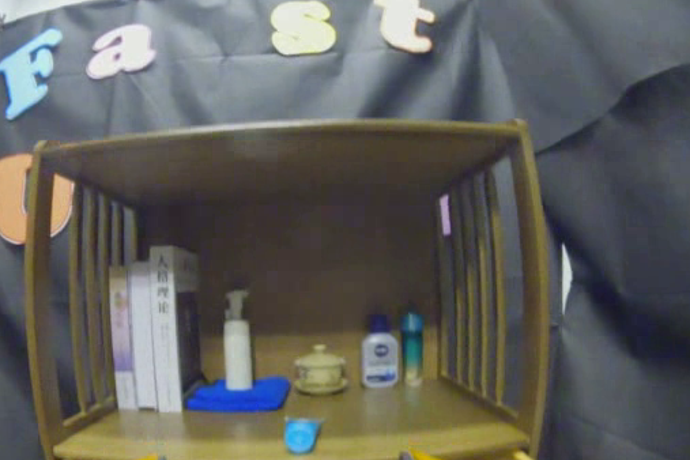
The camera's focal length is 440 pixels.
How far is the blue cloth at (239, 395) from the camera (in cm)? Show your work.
Physical size ~ 15.2 cm
Opposite edges: (186, 400), (288, 392)
Size in the image = sqrt((288 - 186)**2 + (400 - 392)**2) = 102 px
Distance = focal length * physical size / size in the image = 440 * 15.2 / 102 = 65.6 cm
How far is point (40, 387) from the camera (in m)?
0.40
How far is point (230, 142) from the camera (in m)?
0.45
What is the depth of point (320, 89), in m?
1.15
